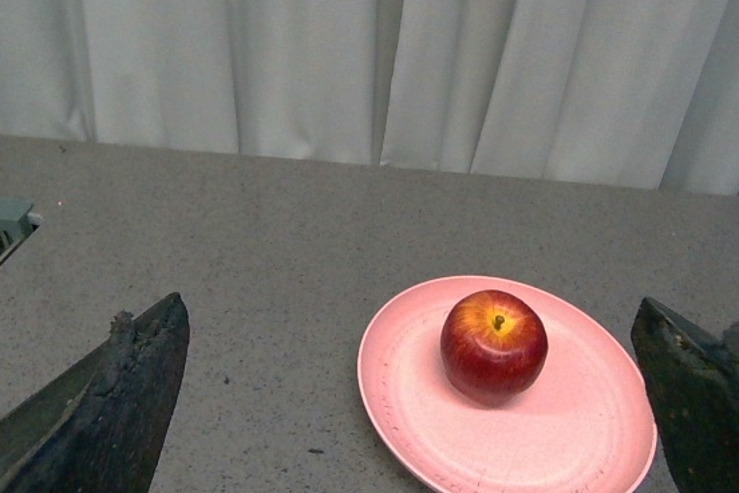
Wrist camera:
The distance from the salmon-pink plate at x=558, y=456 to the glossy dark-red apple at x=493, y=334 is 9.8 centimetres.
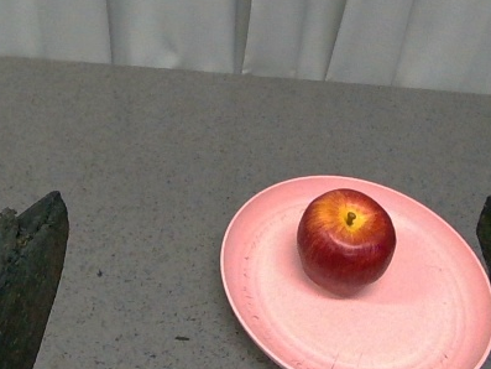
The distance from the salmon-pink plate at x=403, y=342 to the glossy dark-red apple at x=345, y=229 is 9.7 centimetres.
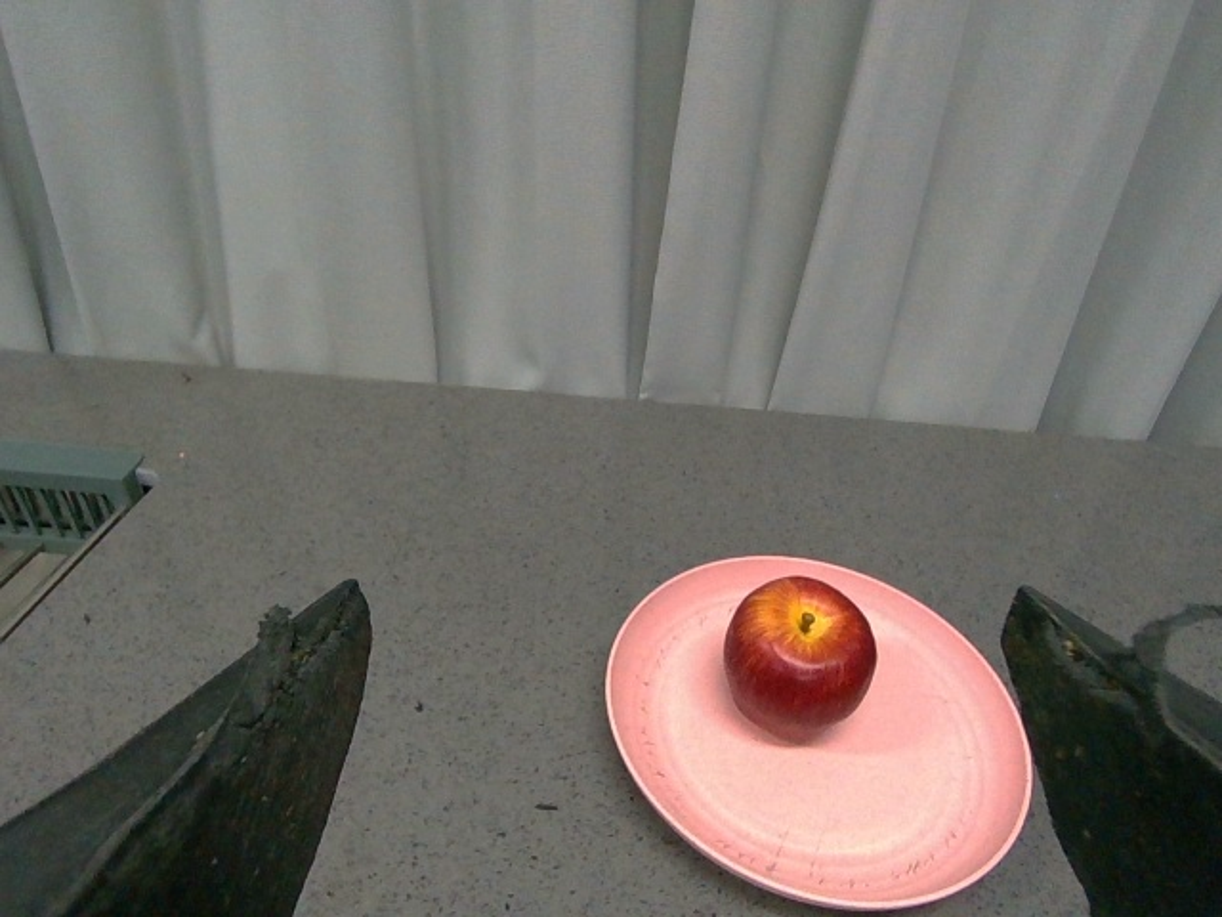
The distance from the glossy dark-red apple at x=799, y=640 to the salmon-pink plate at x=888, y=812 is 9.6 centimetres.
